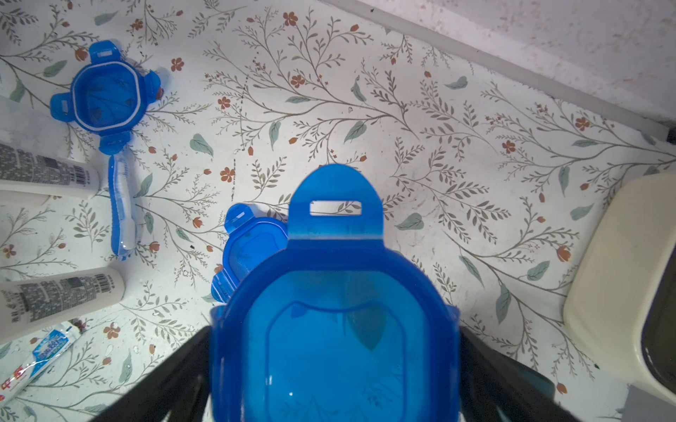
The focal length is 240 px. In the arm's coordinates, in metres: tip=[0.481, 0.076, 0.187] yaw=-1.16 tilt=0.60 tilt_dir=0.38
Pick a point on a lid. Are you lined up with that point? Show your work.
Lid: pixel (259, 236)
Going straight down, the gripper lands at: (333, 277)
Offset right in the image ≈ -0.083 m
Offset up in the image ≈ 0.042 m
Image right, in the arm's axes = (cos(yaw), sin(yaw)) = (cos(-1.16), sin(-1.16)) = (0.399, -0.917)
Image up, in the arm's axes = (-sin(yaw), cos(yaw)) = (0.917, 0.399)
Move = offset right * image right + offset up * image up = -0.083 * (0.399, -0.917) + 0.042 * (0.917, 0.399) = (0.005, 0.093) m
Target = tip + move = (0.481, 0.076) + (0.005, 0.093) = (0.486, 0.169) m
Distance to move = sqrt(0.005^2 + 0.093^2) = 0.093 m
Lined up (within 0.02 m)? 0.093 >= 0.02, so no
